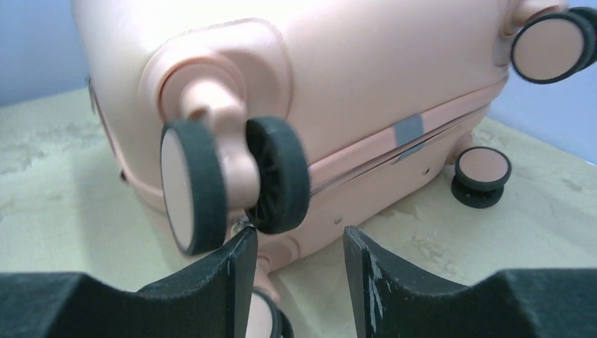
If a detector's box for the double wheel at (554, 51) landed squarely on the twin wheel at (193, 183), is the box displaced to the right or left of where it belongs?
left
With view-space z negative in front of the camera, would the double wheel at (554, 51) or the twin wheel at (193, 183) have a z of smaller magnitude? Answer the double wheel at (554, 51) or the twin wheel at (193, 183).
the twin wheel
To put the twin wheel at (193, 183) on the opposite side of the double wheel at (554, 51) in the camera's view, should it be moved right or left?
right
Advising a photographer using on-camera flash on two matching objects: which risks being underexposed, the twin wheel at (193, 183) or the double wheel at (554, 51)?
the double wheel
